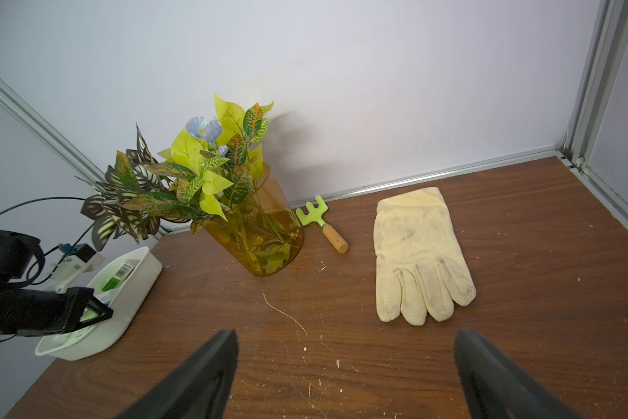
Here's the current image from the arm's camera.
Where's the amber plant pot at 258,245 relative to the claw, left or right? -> left
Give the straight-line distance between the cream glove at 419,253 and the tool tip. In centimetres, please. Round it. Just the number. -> 32
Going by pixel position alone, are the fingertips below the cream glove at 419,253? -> yes
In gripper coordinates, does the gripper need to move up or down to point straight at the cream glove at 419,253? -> down
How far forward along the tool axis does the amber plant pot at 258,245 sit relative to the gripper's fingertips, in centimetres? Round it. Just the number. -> 31
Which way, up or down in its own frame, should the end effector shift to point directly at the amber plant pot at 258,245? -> down
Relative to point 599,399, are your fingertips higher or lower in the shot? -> higher
